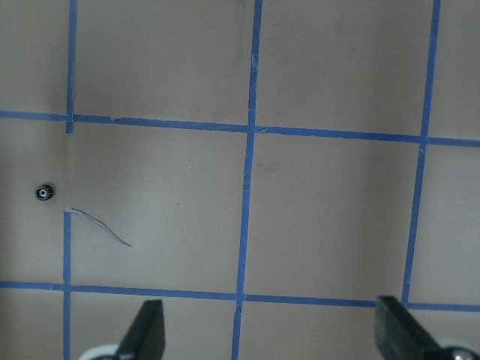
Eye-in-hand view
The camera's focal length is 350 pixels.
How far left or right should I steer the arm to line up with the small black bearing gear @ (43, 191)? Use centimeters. Left 28.4 centimeters.
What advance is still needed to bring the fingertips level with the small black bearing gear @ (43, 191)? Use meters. 0.317 meters.
